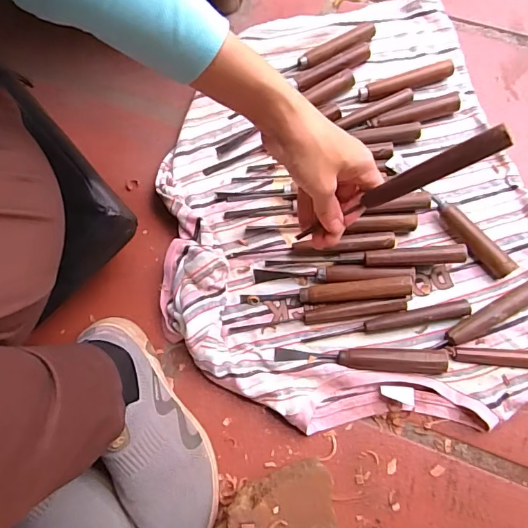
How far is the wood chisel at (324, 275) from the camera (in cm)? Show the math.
Endpoints: (254, 275), (415, 272)
Physical size ≈ 17.2 cm
Size in pixels = sqrt((415 - 254)^2 + (275 - 272)^2) = 161 px
Focal length ≈ 450 px
Depth = focal length * physical size / size in pixels = 450 * 17.2 / 161 = 48.1 cm
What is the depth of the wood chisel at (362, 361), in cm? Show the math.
Endpoints: (273, 357), (449, 363)
Physical size ≈ 17.6 cm
Size in pixels = sqrt((449 - 273)^2 + (363 - 357)^2) = 176 px
Depth = focal length * physical size / size in pixels = 450 * 17.6 / 176 = 45.0 cm
